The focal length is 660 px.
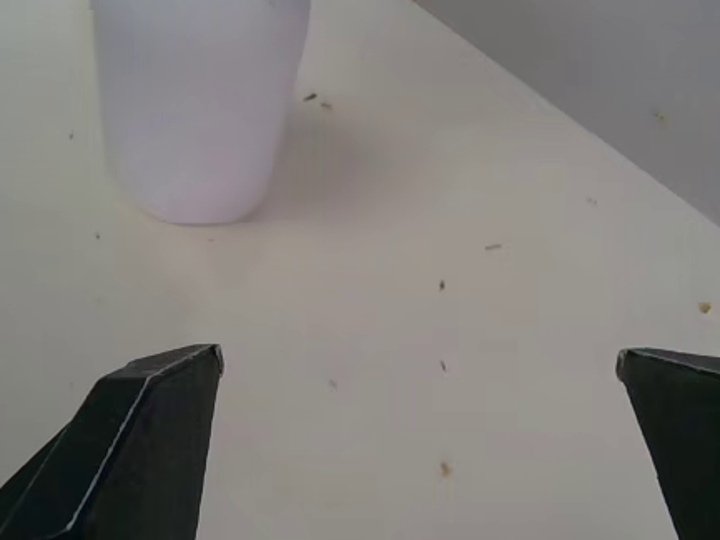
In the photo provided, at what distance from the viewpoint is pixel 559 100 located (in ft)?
1.52

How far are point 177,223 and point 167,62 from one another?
0.10 metres

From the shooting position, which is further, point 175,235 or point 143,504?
point 175,235

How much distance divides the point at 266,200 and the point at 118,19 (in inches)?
4.98

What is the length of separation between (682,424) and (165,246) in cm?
25.8

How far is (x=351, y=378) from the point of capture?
0.29 metres

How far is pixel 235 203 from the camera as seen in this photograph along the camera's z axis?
31.3 cm

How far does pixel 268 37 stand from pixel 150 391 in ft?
0.65

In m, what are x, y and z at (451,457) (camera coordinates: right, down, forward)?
(0.039, 0.079, 0.272)

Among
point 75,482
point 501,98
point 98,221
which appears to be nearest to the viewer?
point 75,482

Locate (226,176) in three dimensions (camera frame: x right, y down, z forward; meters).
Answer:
(-0.058, -0.041, 0.293)

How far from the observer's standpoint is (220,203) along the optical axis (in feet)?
1.01

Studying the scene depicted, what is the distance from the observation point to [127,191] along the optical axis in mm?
296

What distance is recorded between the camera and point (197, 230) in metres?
0.31

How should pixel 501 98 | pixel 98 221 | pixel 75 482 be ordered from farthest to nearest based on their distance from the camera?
pixel 501 98, pixel 98 221, pixel 75 482

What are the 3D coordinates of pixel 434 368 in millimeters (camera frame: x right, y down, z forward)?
(35, 46, 303)

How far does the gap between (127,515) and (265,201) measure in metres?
0.28

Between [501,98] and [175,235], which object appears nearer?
[175,235]

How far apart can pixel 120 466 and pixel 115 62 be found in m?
0.20

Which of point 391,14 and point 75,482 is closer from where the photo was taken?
point 75,482

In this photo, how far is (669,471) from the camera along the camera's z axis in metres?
0.09

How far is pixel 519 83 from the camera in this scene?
461mm

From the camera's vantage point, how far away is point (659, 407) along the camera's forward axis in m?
0.09
